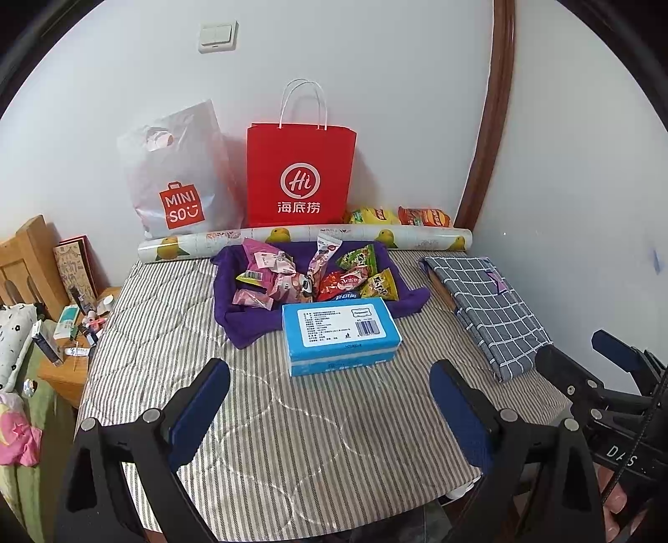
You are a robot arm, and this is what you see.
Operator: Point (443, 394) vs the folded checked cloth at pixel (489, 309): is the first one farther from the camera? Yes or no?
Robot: no
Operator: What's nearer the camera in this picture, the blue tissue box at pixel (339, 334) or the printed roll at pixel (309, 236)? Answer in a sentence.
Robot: For the blue tissue box at pixel (339, 334) versus the printed roll at pixel (309, 236), closer to the camera is the blue tissue box.
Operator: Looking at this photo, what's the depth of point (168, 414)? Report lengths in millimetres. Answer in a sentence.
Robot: From where the picture was taken, point (168, 414) is about 67 mm away.
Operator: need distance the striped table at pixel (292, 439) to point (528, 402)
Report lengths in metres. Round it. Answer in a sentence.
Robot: The distance from the striped table at pixel (292, 439) to point (528, 402) is 0.40 m.
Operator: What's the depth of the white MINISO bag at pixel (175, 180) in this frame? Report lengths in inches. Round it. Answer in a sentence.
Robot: The white MINISO bag at pixel (175, 180) sits 16 in from the camera.
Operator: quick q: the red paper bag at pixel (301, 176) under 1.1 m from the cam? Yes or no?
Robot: yes
